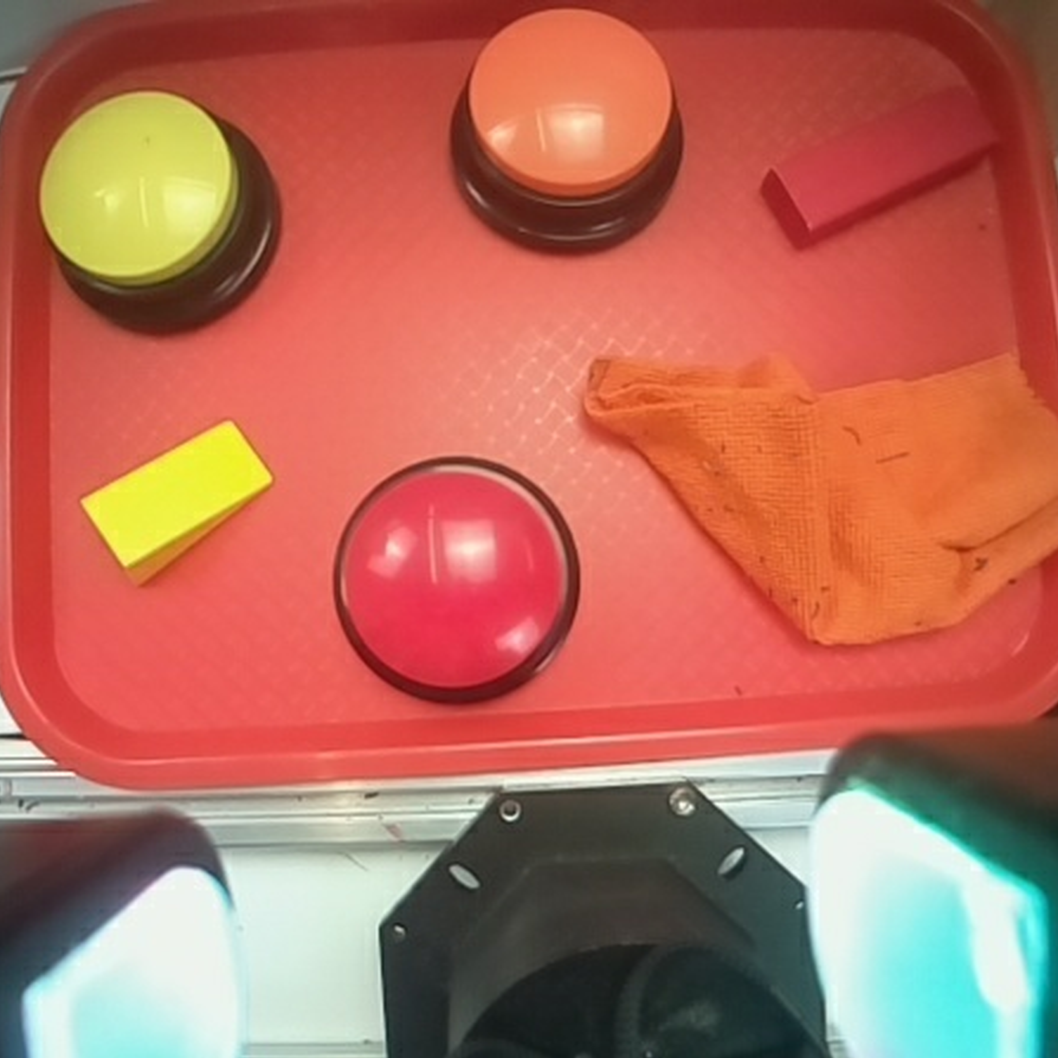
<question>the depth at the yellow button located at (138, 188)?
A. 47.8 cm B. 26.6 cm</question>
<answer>B. 26.6 cm</answer>
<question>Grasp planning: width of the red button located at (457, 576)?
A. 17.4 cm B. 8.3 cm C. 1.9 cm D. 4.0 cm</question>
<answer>B. 8.3 cm</answer>
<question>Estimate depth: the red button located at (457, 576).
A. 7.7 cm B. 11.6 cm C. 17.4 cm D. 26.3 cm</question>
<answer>D. 26.3 cm</answer>
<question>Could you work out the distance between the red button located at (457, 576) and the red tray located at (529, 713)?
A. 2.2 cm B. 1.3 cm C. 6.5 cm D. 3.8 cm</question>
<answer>C. 6.5 cm</answer>
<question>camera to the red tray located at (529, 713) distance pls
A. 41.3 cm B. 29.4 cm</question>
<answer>B. 29.4 cm</answer>
